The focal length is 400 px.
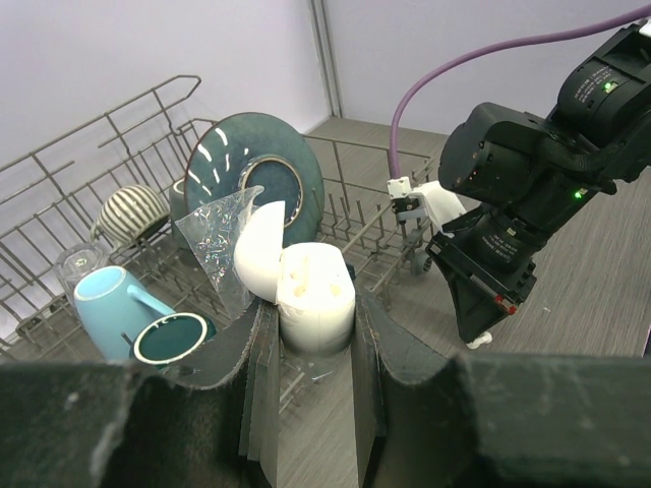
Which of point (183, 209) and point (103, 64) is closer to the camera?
point (183, 209)

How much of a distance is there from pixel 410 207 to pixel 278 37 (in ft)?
2.036

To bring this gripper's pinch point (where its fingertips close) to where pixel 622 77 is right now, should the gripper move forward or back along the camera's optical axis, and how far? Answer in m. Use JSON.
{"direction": "forward", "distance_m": 0.121}

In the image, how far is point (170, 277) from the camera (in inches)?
24.60

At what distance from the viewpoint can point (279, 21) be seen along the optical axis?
0.821 meters

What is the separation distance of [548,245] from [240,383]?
570mm

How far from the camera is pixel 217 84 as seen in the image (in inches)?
29.82

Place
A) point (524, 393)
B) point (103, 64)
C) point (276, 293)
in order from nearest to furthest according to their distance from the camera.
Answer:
point (524, 393) → point (276, 293) → point (103, 64)

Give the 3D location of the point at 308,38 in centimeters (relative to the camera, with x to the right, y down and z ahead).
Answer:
(-4.0, -46.9, 89.5)

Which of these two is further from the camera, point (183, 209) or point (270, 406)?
point (183, 209)

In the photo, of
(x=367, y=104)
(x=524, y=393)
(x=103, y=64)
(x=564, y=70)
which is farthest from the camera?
(x=367, y=104)

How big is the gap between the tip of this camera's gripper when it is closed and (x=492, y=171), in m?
0.203

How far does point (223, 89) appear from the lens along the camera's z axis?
77.0 cm

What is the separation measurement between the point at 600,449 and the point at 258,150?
1.616 feet

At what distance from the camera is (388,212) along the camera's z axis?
652 millimetres

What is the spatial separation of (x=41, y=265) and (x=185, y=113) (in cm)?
34.9

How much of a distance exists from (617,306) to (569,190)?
0.772 feet

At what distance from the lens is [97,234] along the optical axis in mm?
627

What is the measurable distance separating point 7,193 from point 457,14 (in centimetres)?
77.8

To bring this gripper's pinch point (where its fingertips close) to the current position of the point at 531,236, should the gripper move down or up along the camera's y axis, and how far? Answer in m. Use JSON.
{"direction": "up", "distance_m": 0.026}

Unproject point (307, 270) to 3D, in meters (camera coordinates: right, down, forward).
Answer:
(-0.006, 0.008, 0.126)

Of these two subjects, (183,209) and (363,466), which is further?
(183,209)

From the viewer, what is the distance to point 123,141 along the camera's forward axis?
649 millimetres

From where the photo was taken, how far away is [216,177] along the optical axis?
0.466 m

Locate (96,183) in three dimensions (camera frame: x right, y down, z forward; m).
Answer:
(-0.372, -0.101, 0.639)

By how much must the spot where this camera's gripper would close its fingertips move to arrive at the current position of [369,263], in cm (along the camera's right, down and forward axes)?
(6.5, 0.7, 42.3)

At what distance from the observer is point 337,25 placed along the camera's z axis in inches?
34.54
